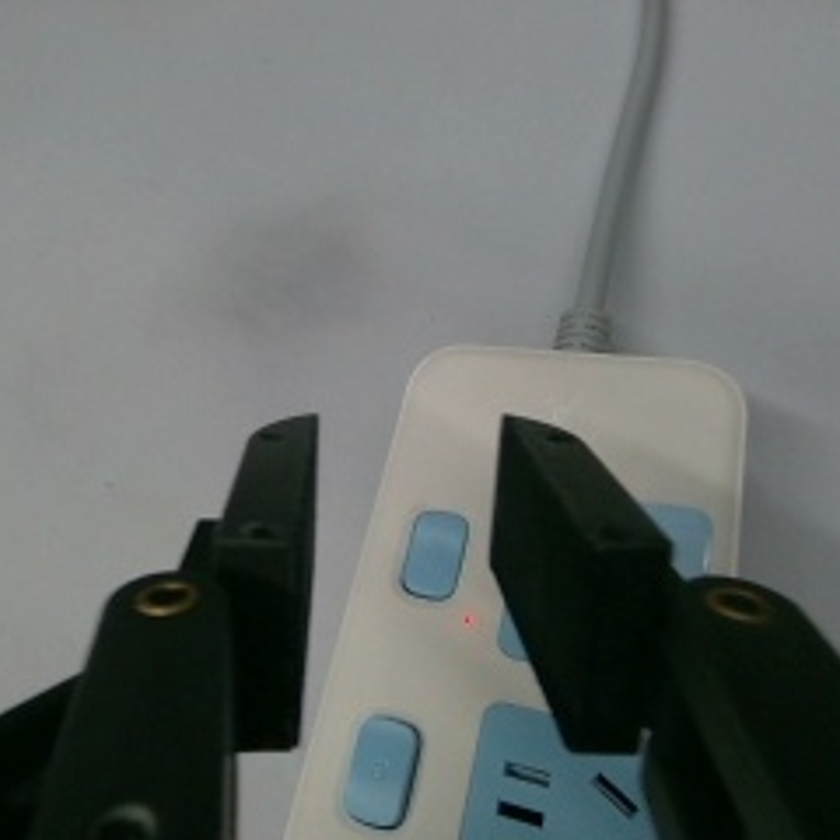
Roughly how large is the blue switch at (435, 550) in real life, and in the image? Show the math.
Physical size ≈ 1.7 cm
Edge pixels: (425, 595), (444, 514)
Apparent size = √((444 − 425)² + (595 − 514)²) = 83 px
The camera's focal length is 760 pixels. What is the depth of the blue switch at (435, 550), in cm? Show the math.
Depth = focal length × physical size / apparent size = 760 × 1.7 / 83 = 15.6 cm
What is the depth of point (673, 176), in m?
0.21
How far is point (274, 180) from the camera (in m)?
0.26
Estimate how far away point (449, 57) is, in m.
0.26
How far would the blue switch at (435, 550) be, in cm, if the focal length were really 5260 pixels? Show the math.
Depth = focal length × physical size / apparent size = 5260 × 1.7 / 83 = 107.7 cm
